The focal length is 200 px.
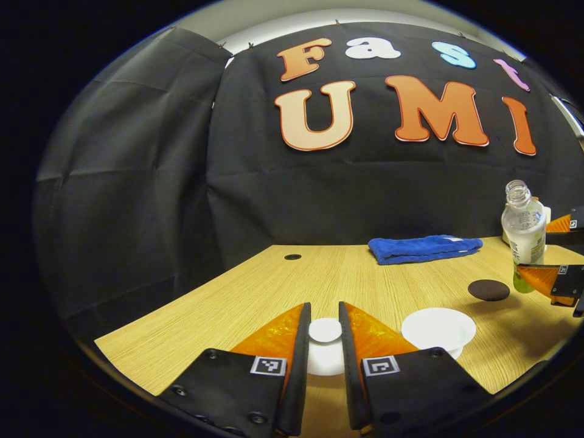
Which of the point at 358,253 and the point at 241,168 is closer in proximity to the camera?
the point at 358,253

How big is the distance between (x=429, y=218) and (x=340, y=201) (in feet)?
1.084

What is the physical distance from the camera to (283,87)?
627 millimetres

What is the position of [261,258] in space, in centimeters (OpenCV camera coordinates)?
(-10.8, 15.4, 65.1)

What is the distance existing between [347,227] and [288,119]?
517mm

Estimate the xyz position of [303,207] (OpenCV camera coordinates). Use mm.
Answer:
(43, -47, 712)

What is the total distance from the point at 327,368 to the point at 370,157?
0.653m

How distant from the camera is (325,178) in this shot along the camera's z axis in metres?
0.656

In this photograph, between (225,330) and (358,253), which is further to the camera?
(358,253)

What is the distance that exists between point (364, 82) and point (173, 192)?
2.661 feet

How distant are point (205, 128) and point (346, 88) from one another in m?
0.593

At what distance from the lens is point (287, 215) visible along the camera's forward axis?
29.18 inches

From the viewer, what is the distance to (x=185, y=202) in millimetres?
637

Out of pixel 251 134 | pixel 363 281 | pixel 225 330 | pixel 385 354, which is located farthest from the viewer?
pixel 251 134

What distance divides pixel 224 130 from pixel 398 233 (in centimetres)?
83.6

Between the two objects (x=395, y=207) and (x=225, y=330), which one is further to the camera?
(x=395, y=207)

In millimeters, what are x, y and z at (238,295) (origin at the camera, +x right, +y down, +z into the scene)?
(-123, 189, 387)

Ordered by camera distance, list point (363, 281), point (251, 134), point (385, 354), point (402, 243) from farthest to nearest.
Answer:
point (251, 134) > point (402, 243) > point (363, 281) > point (385, 354)

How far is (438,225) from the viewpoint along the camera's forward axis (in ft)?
1.783

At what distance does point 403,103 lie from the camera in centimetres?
47.9

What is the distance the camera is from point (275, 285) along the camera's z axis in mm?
434

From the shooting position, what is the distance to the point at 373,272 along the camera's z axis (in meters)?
0.445

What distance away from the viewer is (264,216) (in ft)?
2.526
